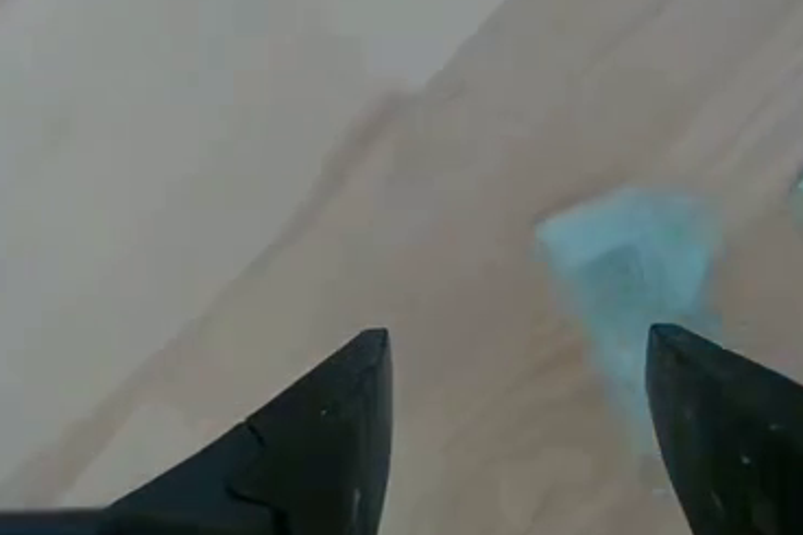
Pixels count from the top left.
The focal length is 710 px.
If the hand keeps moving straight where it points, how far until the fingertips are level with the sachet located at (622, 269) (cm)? 4.3 centimetres.
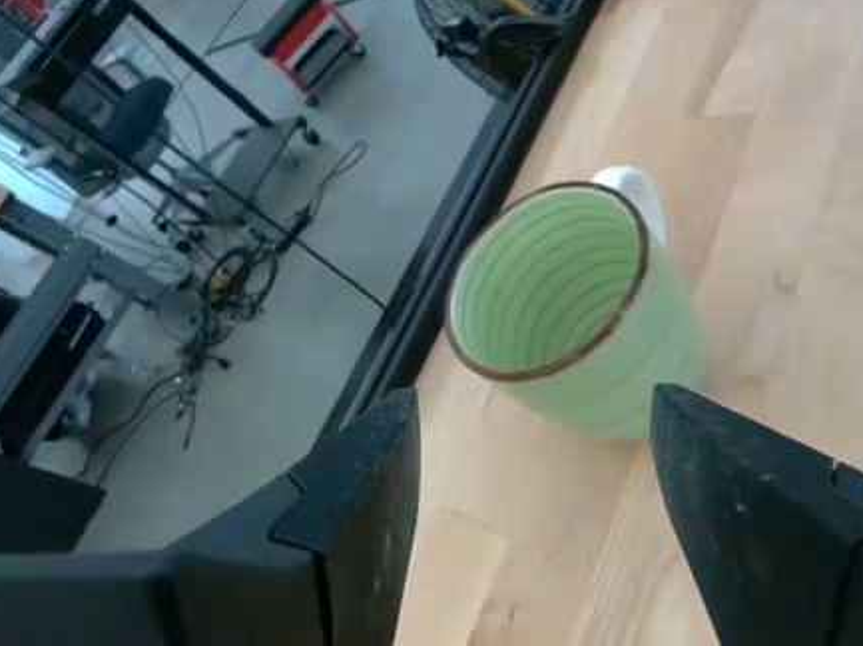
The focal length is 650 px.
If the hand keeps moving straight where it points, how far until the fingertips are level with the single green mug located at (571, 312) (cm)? 18.4 centimetres.
